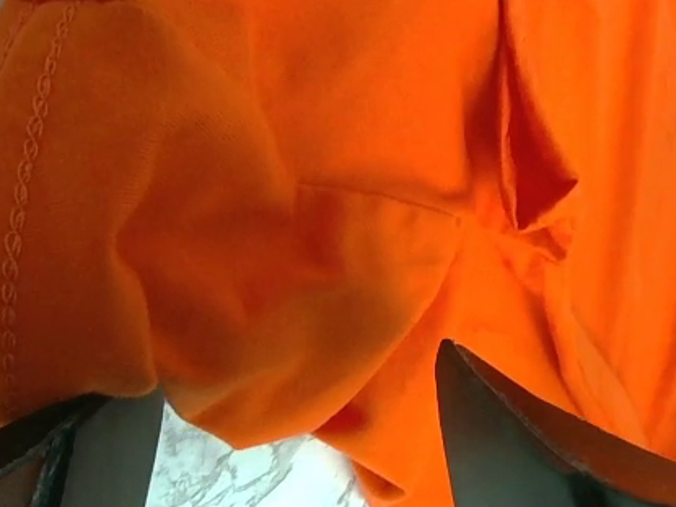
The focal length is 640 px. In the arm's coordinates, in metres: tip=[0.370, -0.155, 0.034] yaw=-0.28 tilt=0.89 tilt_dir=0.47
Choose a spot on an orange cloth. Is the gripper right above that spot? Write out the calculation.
Orange cloth: at (277, 142)
Spot straight below the gripper: (295, 364)
Offset right in the picture ≈ 0.006 m (measured parallel to the ground, though from here the point appears left of the landing spot)
Offset up in the picture ≈ 0.049 m
Picture right, in the arm's axes = (cos(yaw), sin(yaw)) = (cos(-0.28), sin(-0.28)) = (0.961, -0.276)
Picture up, in the arm's axes = (-sin(yaw), cos(yaw)) = (0.276, 0.961)
Move = offset right * picture right + offset up * picture up = 0.006 * (0.961, -0.276) + 0.049 * (0.276, 0.961) = (0.019, 0.045) m
New position = tip + move = (0.370, -0.155) + (0.019, 0.045) = (0.389, -0.110) m
Length of the move = sqrt(0.019^2 + 0.045^2) = 0.049 m
Lined up (within 0.02 m)? 0.049 >= 0.02, so no
